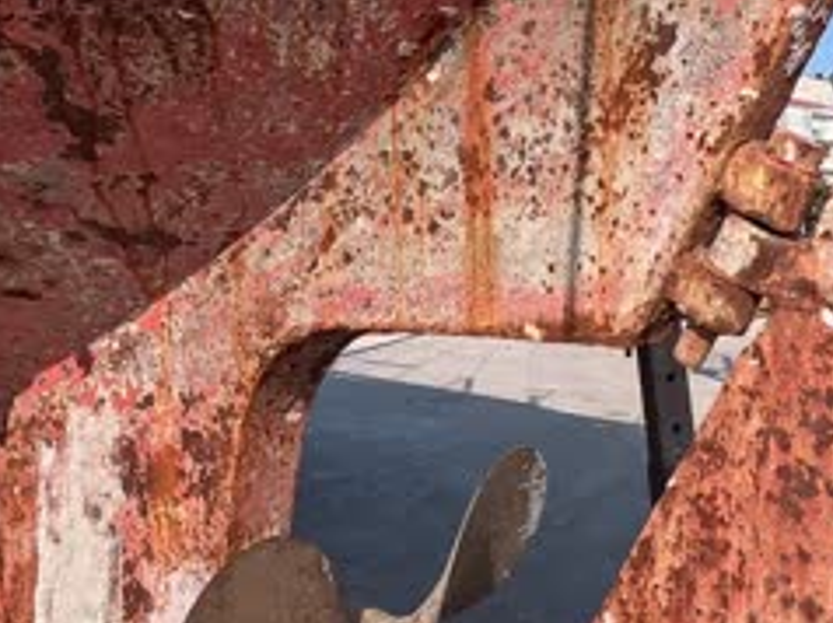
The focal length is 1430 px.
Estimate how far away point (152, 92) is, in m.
1.633
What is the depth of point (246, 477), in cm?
170.1
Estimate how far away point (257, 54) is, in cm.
162.5
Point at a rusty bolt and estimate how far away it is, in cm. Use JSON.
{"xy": [768, 187], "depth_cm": 157.0}
